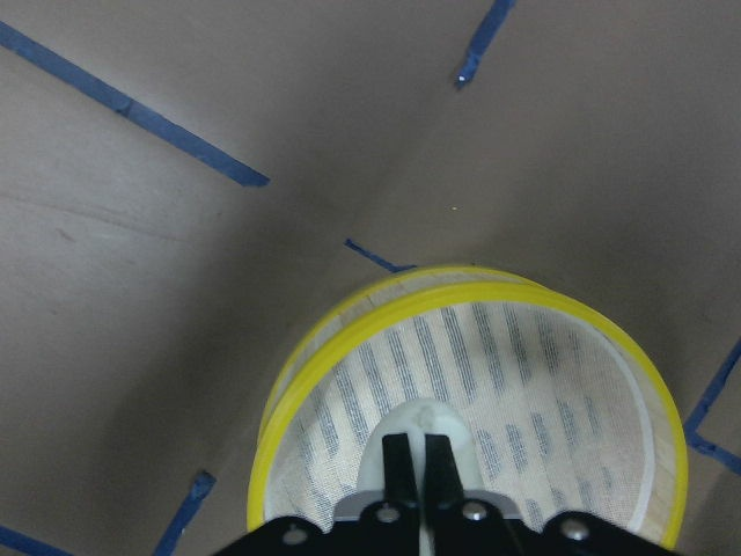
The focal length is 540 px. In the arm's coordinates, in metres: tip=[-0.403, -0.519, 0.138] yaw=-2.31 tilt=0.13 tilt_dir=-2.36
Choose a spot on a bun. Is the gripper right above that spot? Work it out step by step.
Bun: at (425, 418)
Spot straight below the gripper: (380, 390)
Offset right in the image ≈ 0.006 m
Offset up in the image ≈ 0.013 m, ignoring height (the point only appears below the landing spot because of the viewpoint)
Image right, in the arm's axes = (cos(yaw), sin(yaw)) = (cos(-2.31), sin(-2.31)) = (-0.674, -0.739)
Image up, in the arm's axes = (-sin(yaw), cos(yaw)) = (0.739, -0.674)
Move = offset right × image right + offset up × image up = 0.006 × (-0.674, -0.739) + 0.013 × (0.739, -0.674) = (0.006, -0.013) m
Target = tip + move = (-0.403, -0.519) + (0.006, -0.013) = (-0.397, -0.532) m
Length of the move = √(0.006² + (-0.013)²) = 0.014 m
Lined up (within 0.02 m)? 0.014 < 0.02, so yes
